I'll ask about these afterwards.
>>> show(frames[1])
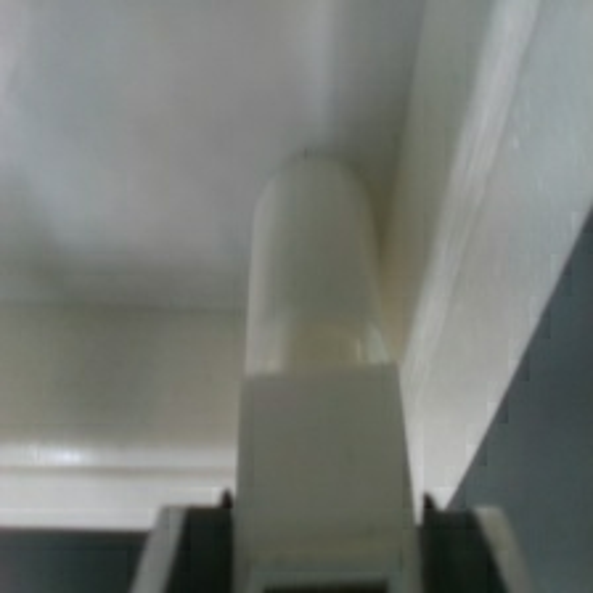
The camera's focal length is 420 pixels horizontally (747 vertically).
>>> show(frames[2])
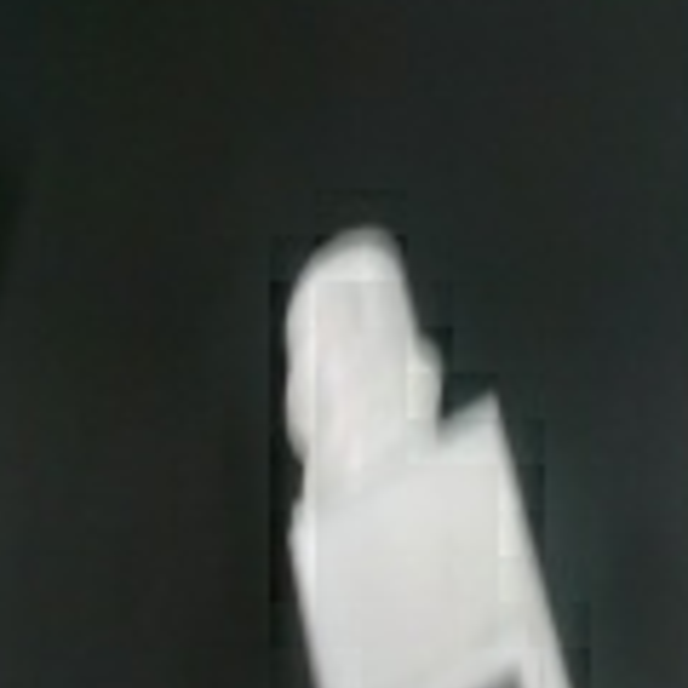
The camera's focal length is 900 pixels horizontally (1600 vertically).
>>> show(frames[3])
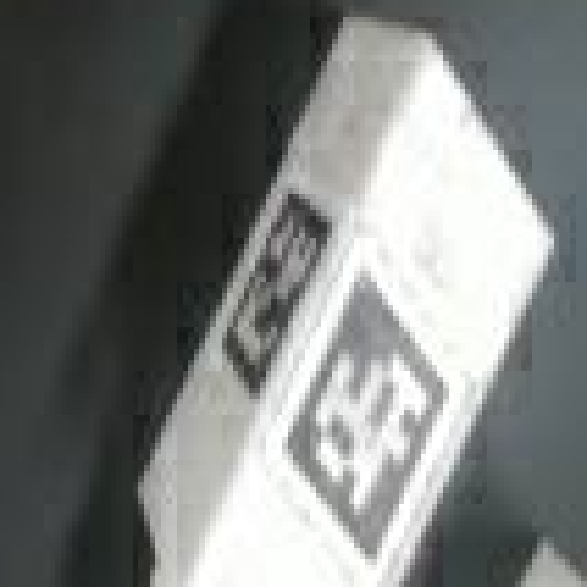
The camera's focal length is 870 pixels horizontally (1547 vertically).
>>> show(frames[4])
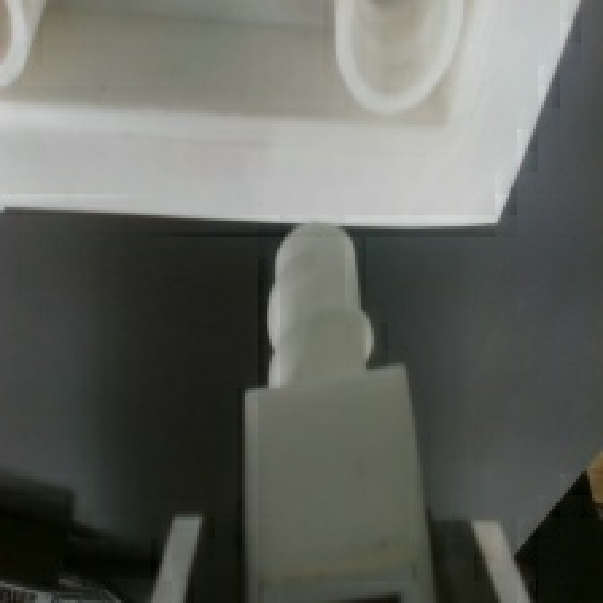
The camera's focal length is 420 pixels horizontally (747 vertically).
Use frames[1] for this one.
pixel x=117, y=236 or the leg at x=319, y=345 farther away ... Pixel x=117, y=236
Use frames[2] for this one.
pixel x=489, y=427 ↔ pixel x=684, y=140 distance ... 7 centimeters
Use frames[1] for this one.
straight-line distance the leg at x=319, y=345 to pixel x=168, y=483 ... 6 centimeters
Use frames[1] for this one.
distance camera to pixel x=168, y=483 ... 12 centimeters
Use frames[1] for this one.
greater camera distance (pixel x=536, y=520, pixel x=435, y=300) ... Pixel x=536, y=520
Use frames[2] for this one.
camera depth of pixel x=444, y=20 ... 18 centimeters
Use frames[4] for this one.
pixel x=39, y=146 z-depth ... 13 centimeters
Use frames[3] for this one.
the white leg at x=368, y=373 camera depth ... 14 centimeters
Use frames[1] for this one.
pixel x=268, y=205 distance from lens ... 10 centimeters
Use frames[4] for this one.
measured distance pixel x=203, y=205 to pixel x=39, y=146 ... 5 centimeters
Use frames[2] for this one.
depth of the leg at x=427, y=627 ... 11 centimeters
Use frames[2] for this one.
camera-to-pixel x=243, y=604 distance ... 15 centimeters
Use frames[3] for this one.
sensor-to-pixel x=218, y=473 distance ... 13 centimeters
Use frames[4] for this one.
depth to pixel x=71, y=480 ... 33 centimeters
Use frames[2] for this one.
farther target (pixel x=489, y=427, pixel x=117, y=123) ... Pixel x=117, y=123
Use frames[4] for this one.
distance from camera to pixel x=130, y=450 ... 31 centimeters
